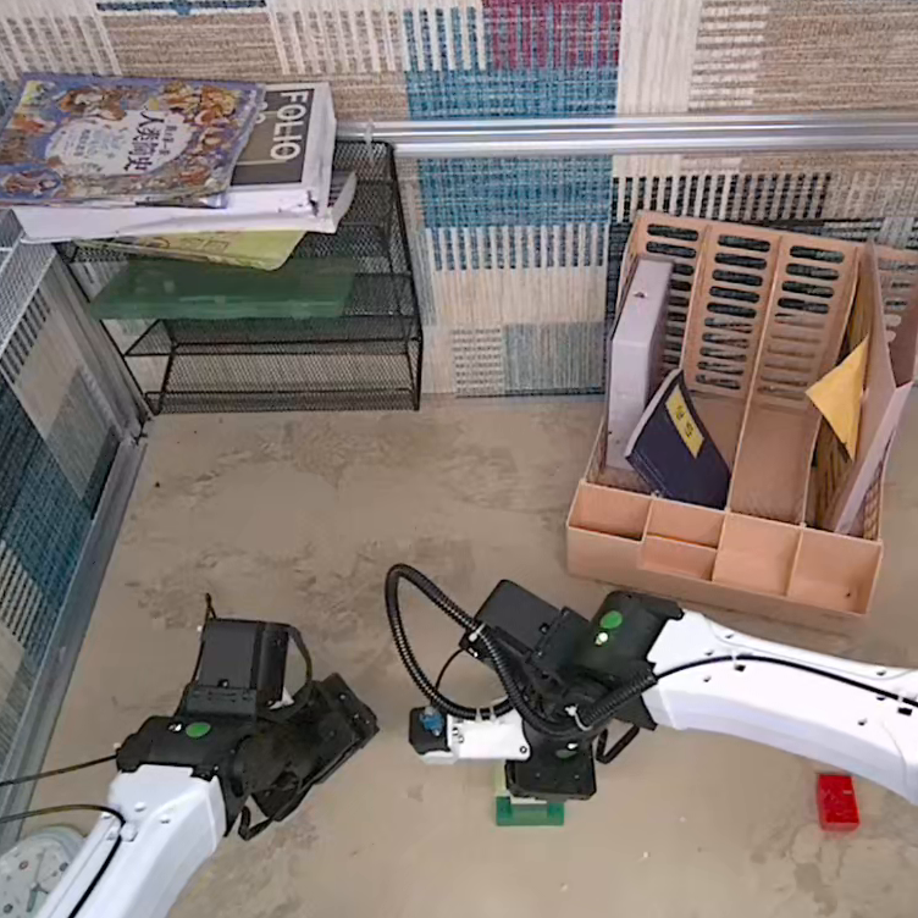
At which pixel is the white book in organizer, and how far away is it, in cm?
(637, 337), 99.2 cm
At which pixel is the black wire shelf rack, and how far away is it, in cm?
(332, 316), 95.2 cm
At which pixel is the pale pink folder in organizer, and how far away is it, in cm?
(858, 513), 95.2 cm
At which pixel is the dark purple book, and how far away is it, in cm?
(674, 448), 104.3 cm
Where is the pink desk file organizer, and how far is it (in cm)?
(759, 385), 118.0 cm
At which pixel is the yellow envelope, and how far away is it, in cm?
(839, 397), 88.0 cm
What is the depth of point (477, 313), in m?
1.168
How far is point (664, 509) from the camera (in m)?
1.000
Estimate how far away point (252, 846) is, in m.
0.871
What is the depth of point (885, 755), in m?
0.486
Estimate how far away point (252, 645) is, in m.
0.671
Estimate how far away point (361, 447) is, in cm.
118.9
